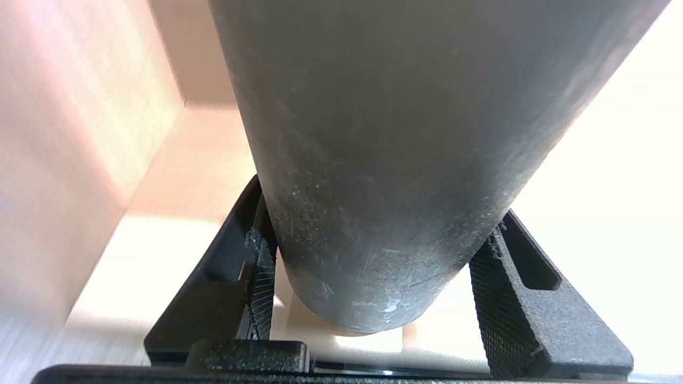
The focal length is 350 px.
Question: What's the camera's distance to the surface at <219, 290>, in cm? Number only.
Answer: 7.7

